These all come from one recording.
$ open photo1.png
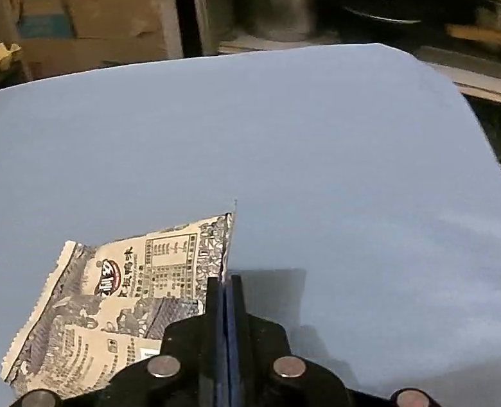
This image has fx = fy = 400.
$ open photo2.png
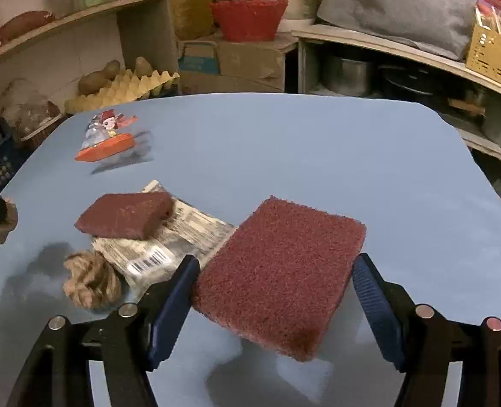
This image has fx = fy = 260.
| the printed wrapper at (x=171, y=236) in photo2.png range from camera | 205 mm |
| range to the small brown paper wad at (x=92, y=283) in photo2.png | 156 mm |
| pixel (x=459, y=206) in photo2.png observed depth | 211 mm |
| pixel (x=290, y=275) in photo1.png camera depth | 197 mm |
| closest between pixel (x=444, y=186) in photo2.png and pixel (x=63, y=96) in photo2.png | pixel (x=444, y=186) in photo2.png |
